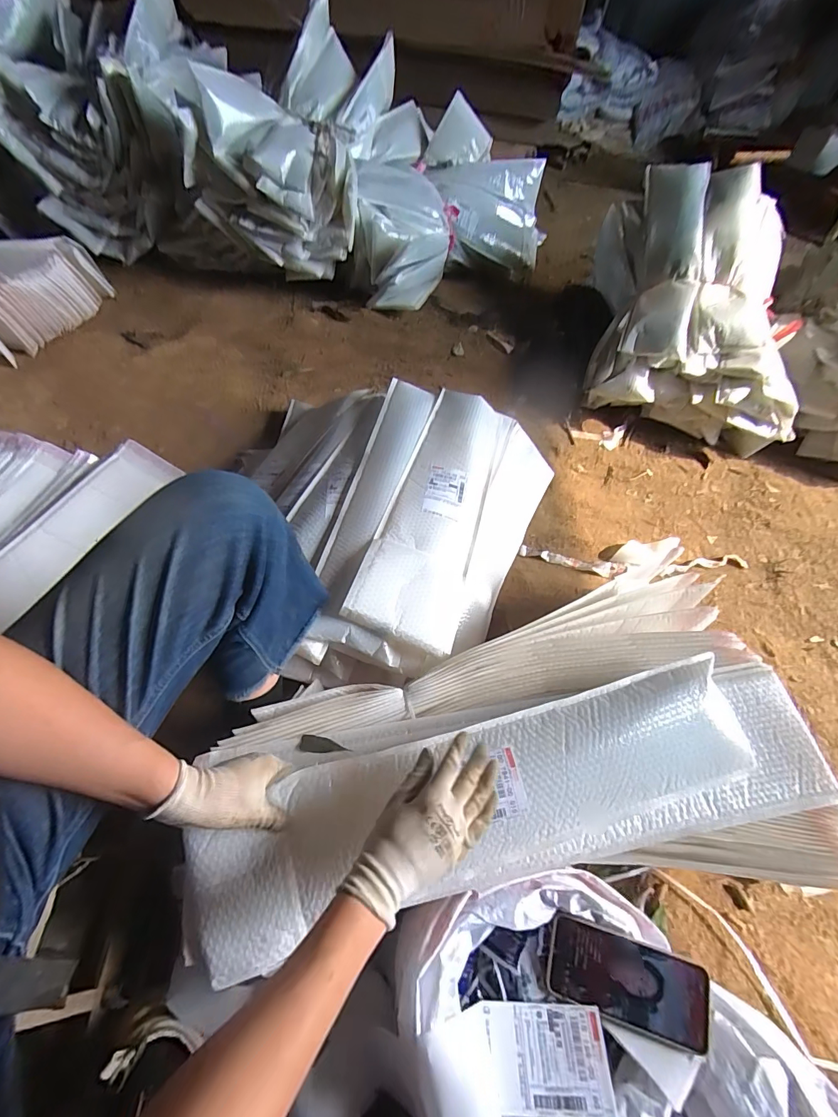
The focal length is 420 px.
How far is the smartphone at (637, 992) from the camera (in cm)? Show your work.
Edges: (548, 950), (709, 1016)
Actual size parallel to the image plane: about 19.1 cm
Size in the image = sqrt((709 - 548)^2 + (1016 - 950)^2) = 174 px
Distance from the camera = focal length * actual size / size in the image = 420 * 19.1 / 174 = 46.1 cm
